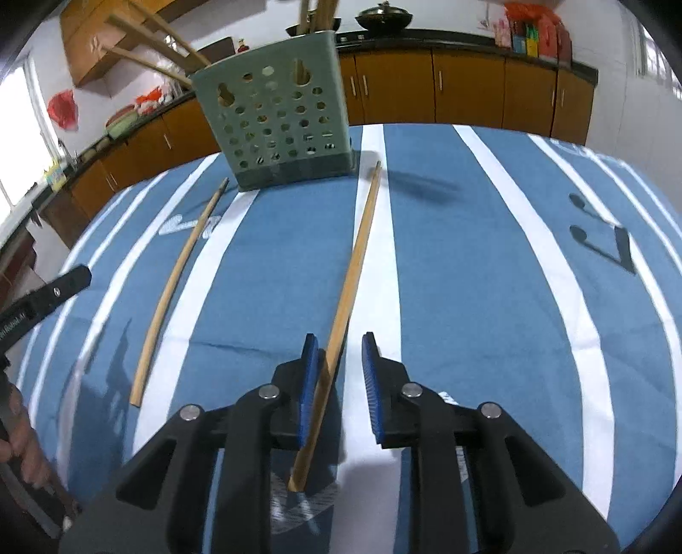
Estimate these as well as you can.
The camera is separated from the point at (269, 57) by 5.8 in.
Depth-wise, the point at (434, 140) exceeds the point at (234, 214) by 1.6 in.
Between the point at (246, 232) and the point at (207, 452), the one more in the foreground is the point at (207, 452).
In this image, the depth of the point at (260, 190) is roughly 10.1 in.
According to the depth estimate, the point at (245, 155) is 9.0 in from the camera.
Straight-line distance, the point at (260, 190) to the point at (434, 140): 8.5 in.
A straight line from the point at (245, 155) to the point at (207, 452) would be 9.9 in long.
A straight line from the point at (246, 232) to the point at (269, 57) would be 6.0 in long.
